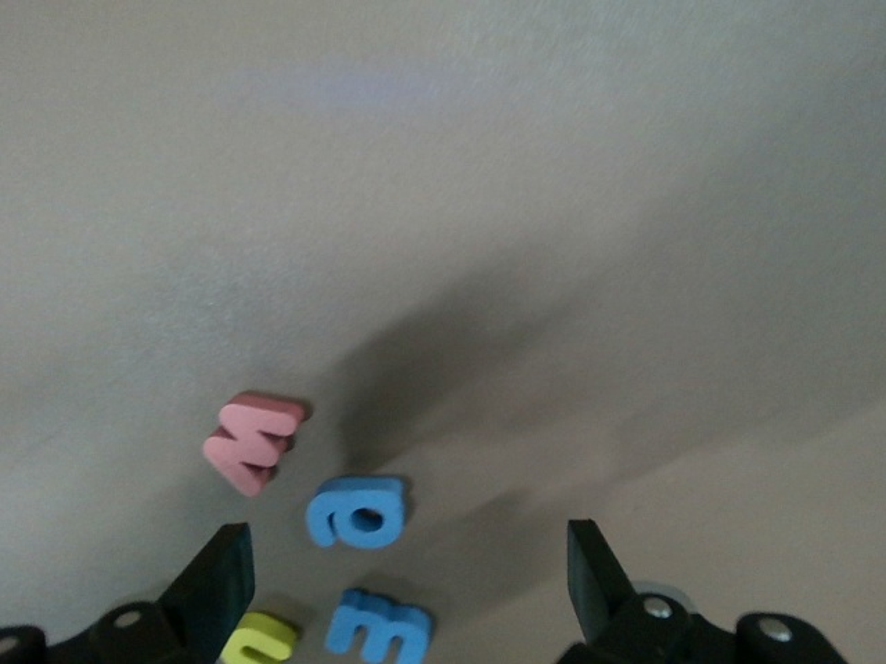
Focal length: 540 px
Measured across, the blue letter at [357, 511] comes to 1.3 inches.
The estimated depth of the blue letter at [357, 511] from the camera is 7.3 inches.
